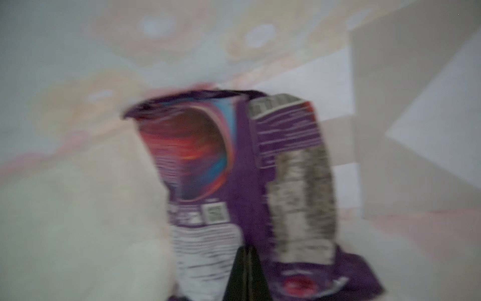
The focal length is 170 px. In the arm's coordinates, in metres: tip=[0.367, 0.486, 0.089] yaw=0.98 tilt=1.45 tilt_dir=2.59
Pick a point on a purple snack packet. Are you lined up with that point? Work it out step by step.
Purple snack packet: at (244, 167)
Spot straight below the gripper: (242, 254)
Gap right in the image ≈ 0.011 m
Gap up in the image ≈ 0.024 m
Image right, in the arm's axes = (cos(yaw), sin(yaw)) = (cos(0.98), sin(0.98)) = (0.557, 0.830)
Image up, in the arm's axes = (-sin(yaw), cos(yaw)) = (-0.830, 0.557)
Move = gap right × image right + gap up × image up = 0.011 × (0.557, 0.830) + 0.024 × (-0.830, 0.557) = (-0.014, 0.022) m
Target = tip + move = (0.367, 0.486) + (-0.014, 0.022) = (0.353, 0.508) m
Length of the move = √((-0.014)² + 0.022²) = 0.026 m
Lined up (within 0.02 m)? 0.026 ≥ 0.02, so no
